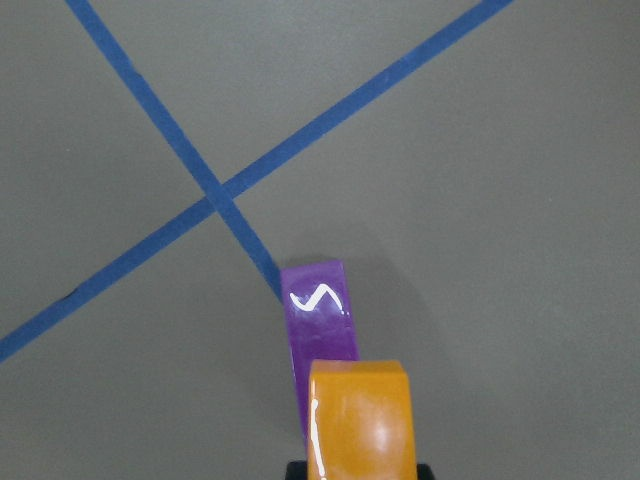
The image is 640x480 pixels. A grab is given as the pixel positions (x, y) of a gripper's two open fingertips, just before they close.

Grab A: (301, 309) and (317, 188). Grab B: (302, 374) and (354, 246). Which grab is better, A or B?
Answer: B

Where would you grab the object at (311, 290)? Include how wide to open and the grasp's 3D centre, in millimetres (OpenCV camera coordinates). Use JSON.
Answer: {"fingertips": [[266, 314], [370, 296]], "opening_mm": 53, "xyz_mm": [-1, 34, 232]}

